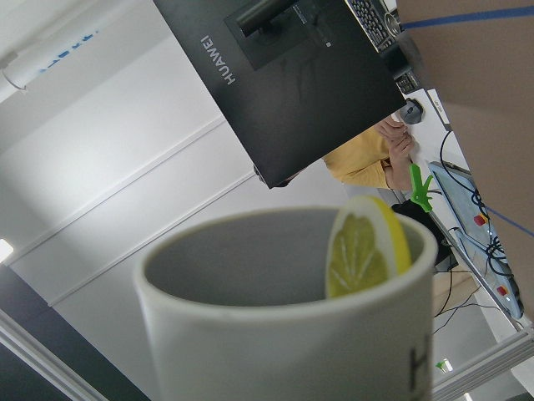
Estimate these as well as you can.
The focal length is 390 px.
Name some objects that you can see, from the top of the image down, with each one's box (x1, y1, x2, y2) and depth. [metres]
black monitor: [154, 0, 405, 188], 0.748 m
black keyboard: [348, 0, 395, 52], 0.940 m
black computer mouse: [398, 99, 424, 124], 1.080 m
green clamp: [410, 164, 432, 213], 1.271 m
lemon slice: [325, 195, 411, 297], 0.133 m
red emergency stop button: [473, 214, 488, 226], 1.017 m

